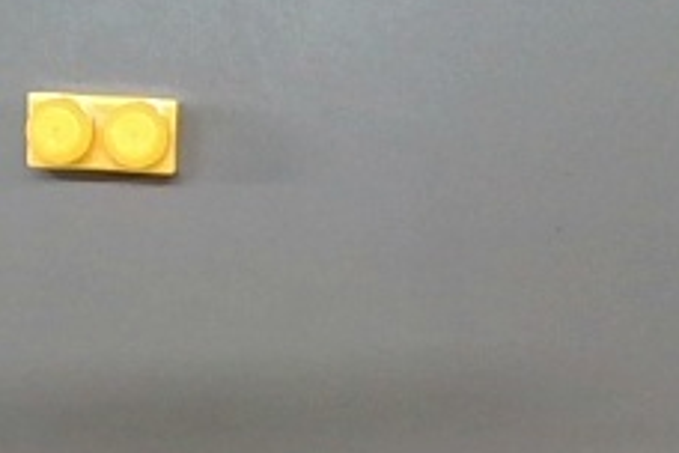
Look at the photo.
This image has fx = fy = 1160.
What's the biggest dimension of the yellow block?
About 0.061 meters.
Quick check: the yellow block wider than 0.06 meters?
No.
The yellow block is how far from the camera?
About 0.477 meters.
